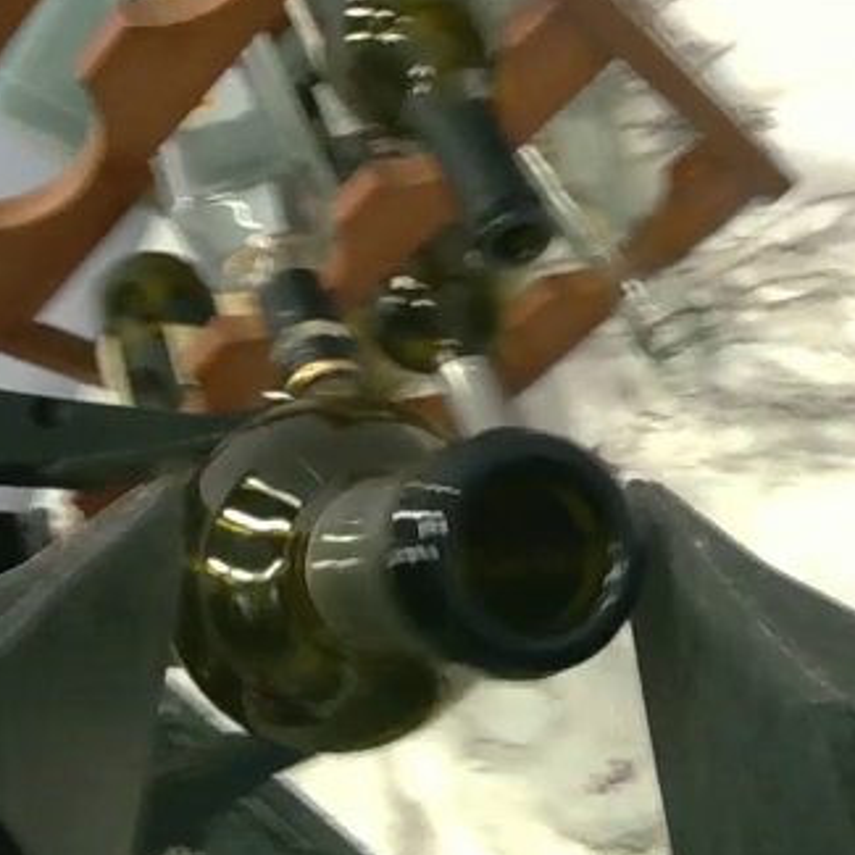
**Question:** Horizontally, is the gripper to the left or right of the bottle @ 403,48 in the frame?
**Answer:** right

**Question:** Is the gripper's fingertip position past the bottle @ 403,48 after moving 6.7 in forward? Reply YES or NO.
**Answer:** NO

